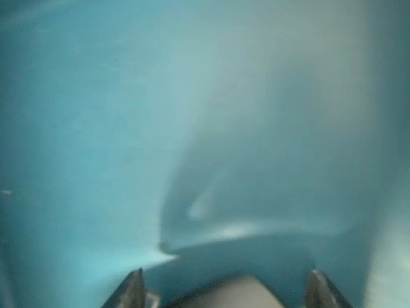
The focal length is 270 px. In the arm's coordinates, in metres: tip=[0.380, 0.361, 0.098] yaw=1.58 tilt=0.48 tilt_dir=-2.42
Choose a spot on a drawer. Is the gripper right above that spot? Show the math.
Drawer: pixel (71, 142)
Spot straight below the gripper: (253, 253)
Error right in the picture: about -0.072 m
Error up in the picture: about 0.044 m
Picture right, in the arm's axes = (cos(yaw), sin(yaw)) = (cos(1.58), sin(1.58)) = (-0.009, 1.000)
Picture up, in the arm's axes = (-sin(yaw), cos(yaw)) = (-1.000, -0.009)
Move = error right * picture right + error up * picture up = -0.072 * (-0.009, 1.000) + 0.044 * (-1.000, -0.009) = (-0.043, -0.072) m
Target = tip + move = (0.380, 0.361) + (-0.043, -0.072) = (0.337, 0.289) m
Distance to move = sqrt((-0.043)^2 + (-0.072)^2) = 0.084 m
Lined up (within 0.02 m)? 0.084 >= 0.02, so no
